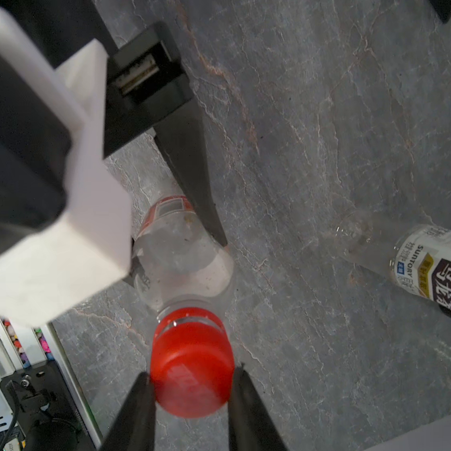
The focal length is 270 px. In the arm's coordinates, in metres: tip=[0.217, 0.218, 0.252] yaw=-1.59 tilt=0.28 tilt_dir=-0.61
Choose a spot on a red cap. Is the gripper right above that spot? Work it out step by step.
Red cap: at (192, 358)
Spot straight below the gripper: (189, 389)
Error right in the image ≈ 0.000 m
Error up in the image ≈ 0.016 m
Image right, in the arm's axes = (cos(yaw), sin(yaw)) = (cos(-1.59), sin(-1.59)) = (-0.019, -1.000)
Image up, in the arm's axes = (-sin(yaw), cos(yaw)) = (1.000, -0.019)
Move = error right × image right + error up × image up = 0.000 × (-0.019, -1.000) + 0.016 × (1.000, -0.019) = (0.016, 0.000) m
Goal = tip + move = (0.217, 0.218) + (0.016, 0.000) = (0.233, 0.218) m
Distance to move = √(0.016² + 0.000²) = 0.016 m
Lined up (within 0.02 m)? 0.016 < 0.02, so yes
